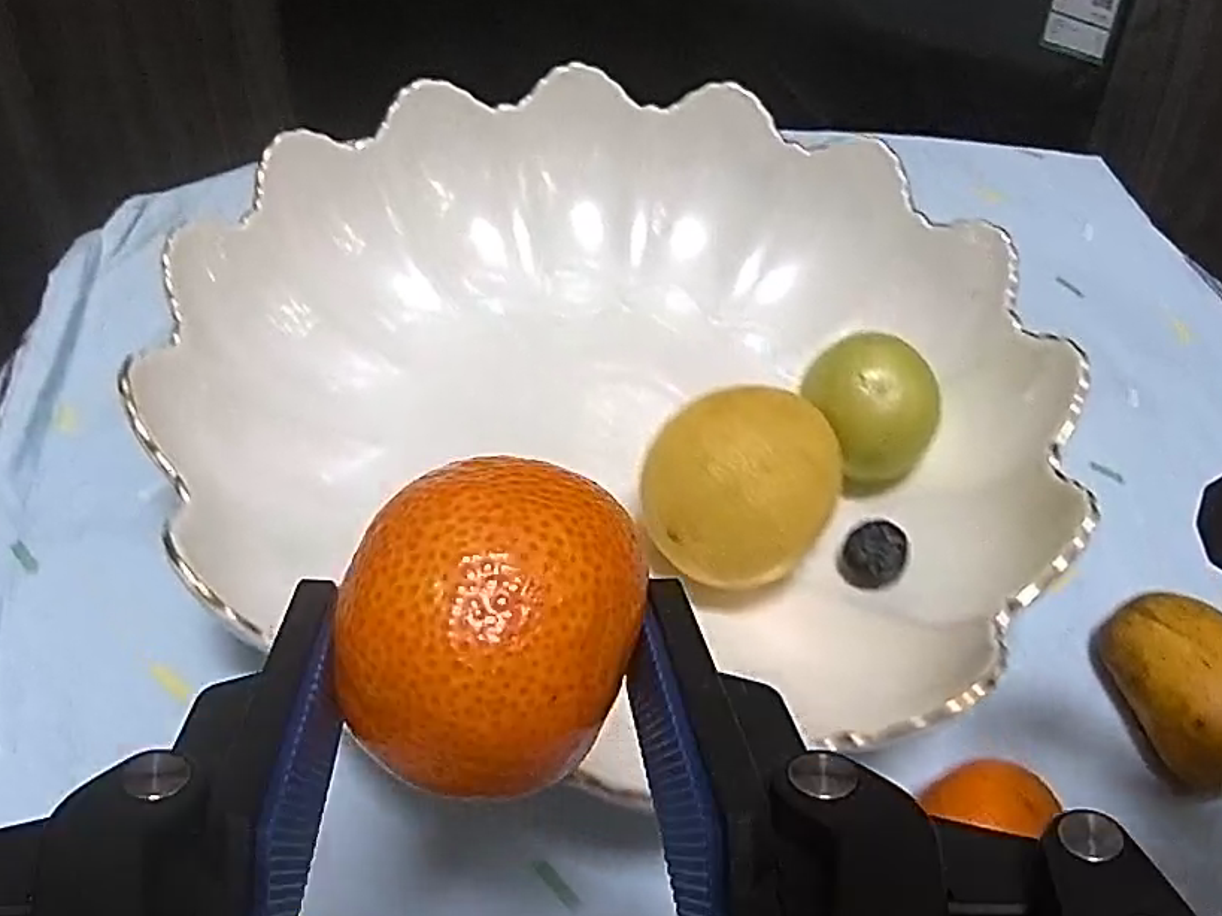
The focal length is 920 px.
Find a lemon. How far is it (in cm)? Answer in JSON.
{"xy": [739, 485], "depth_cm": 22.7}
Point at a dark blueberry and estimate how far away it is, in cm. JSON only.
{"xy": [879, 552], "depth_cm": 24.9}
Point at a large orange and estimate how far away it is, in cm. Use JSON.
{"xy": [487, 625], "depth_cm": 9.5}
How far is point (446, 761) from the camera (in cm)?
9.4
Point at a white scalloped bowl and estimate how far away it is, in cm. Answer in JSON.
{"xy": [500, 284], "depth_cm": 34.5}
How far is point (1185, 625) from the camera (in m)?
0.21
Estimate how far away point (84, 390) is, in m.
0.32
